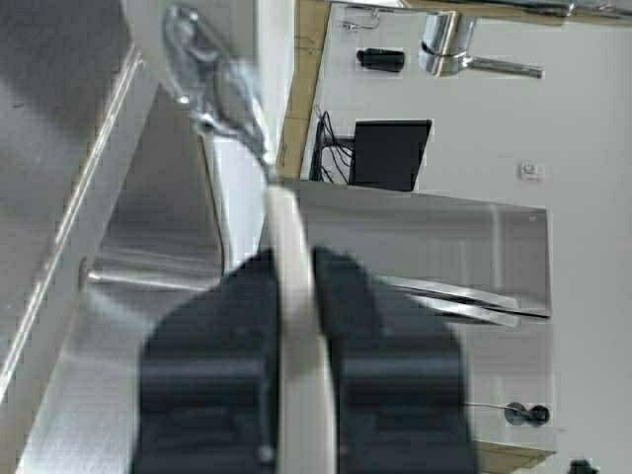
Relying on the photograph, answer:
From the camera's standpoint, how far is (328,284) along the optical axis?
0.110m

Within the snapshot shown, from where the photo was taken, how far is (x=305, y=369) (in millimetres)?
112

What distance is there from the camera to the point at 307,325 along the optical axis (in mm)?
113
